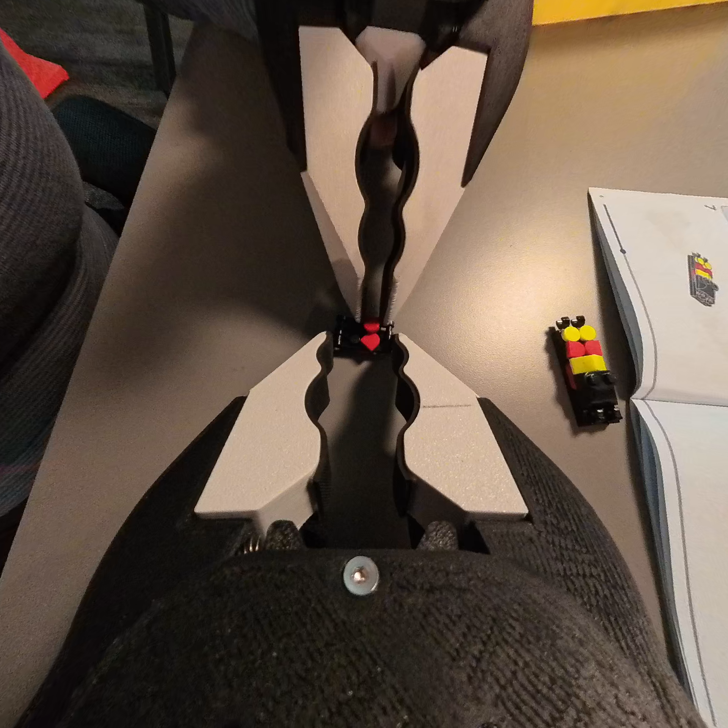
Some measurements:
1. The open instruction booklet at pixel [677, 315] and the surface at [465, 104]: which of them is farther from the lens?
the open instruction booklet at pixel [677, 315]
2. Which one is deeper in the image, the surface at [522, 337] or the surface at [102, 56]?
the surface at [102, 56]
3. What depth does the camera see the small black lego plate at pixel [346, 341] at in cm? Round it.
15 centimeters
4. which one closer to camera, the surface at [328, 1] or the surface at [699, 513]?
the surface at [328, 1]
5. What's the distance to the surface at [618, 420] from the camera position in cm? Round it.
14 centimeters
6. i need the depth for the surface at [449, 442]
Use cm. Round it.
8 centimeters
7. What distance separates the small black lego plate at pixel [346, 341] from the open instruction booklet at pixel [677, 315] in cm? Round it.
17 centimeters
